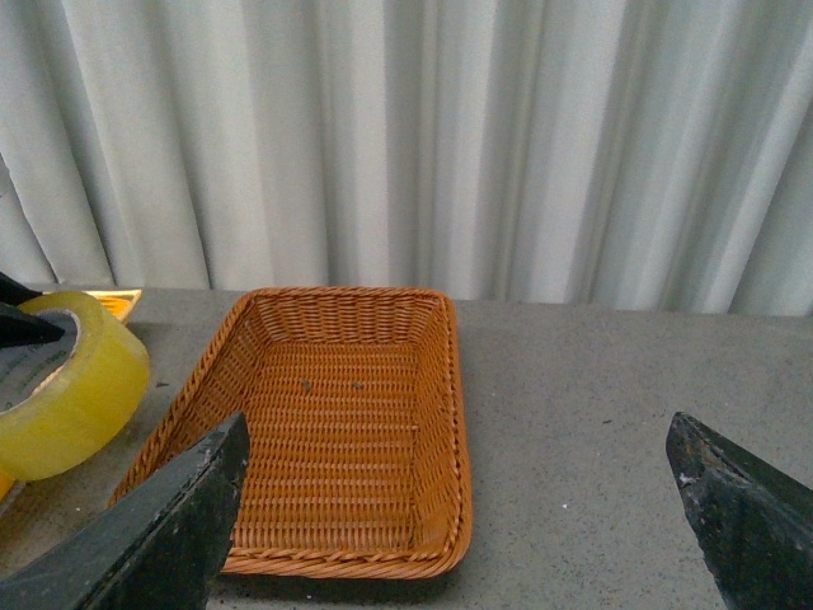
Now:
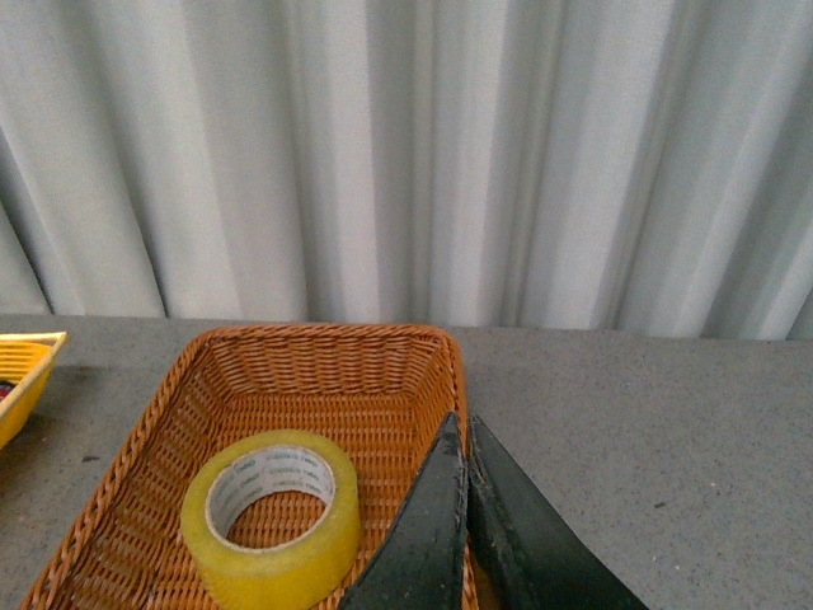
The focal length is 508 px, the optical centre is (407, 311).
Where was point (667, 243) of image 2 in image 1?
[627, 230]
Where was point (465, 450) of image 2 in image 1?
on the gripper
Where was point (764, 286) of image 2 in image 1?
[708, 268]
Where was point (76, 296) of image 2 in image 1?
[138, 271]
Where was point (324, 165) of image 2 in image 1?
[347, 163]
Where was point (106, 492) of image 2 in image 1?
[189, 390]
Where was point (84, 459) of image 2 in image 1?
[157, 385]
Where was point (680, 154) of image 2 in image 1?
[634, 157]
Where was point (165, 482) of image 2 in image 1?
[227, 393]
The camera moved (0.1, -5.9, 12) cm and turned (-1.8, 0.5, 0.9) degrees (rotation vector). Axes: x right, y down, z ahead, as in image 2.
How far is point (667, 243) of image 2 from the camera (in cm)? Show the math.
Same point in image 1: (627, 230)
Lens distortion: small
With the camera's turn undone = (627, 230) rotated by (1.8, -0.5, -0.9) degrees = (622, 210)
Shift in x = 622 - 667 = -45 px
Pixels from centre = 622 - 407 = 215 px
Depth = (focal length * move right - pixels from centre * move ahead) / shift = (508 * 0.1 - 215 * 12) / (-45) = (50.8 - 2580) / (-45) = -2529.2 / (-45) = 56.2 cm
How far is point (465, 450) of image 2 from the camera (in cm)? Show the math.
Same point in image 1: it moves with the camera, so can't triangulate
Estimated depth ≈ 8.7 cm
